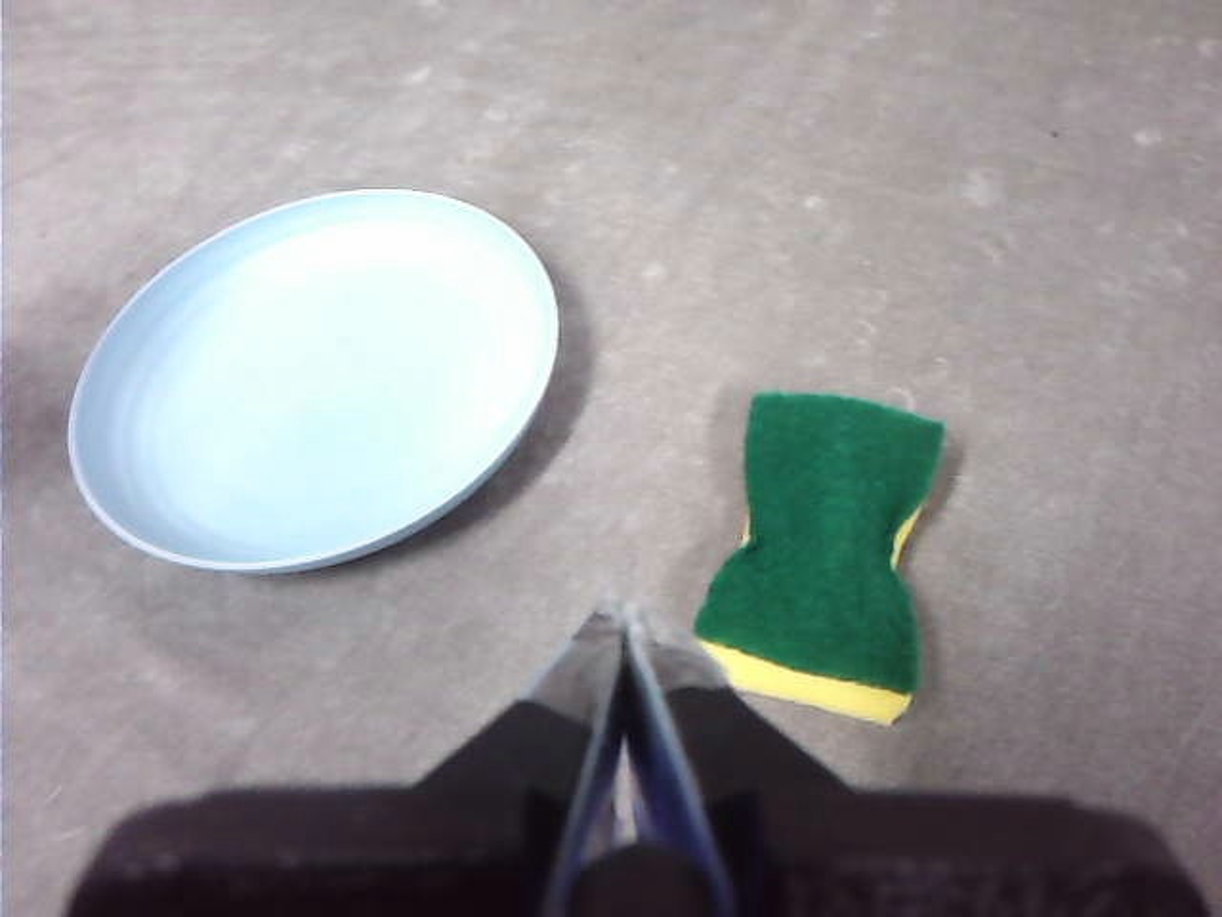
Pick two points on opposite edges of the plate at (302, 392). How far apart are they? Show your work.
Actual size ≈ 19.7 cm
Edges: (77, 478), (550, 288)
Size in pixels = √((550 − 77)² + (478 − 288)²) = 510 px
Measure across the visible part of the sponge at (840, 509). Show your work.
Actual size ≈ 10.3 cm
Edges: (795, 700), (867, 401)
Size in pixels = √((867 − 795)² + (700 − 401)²) = 308 px
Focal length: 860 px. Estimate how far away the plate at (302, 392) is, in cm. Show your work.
Depth = focal length × actual size / size in pixels = 860 × 19.7 / 510 = 33.2 cm
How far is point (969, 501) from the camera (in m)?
0.313
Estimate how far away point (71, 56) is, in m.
0.561
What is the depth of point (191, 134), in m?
0.495
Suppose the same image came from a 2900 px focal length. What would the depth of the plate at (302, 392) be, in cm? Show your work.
Depth = focal length × actual size / size in pixels = 2900 × 19.7 / 510 = 112.0 cm
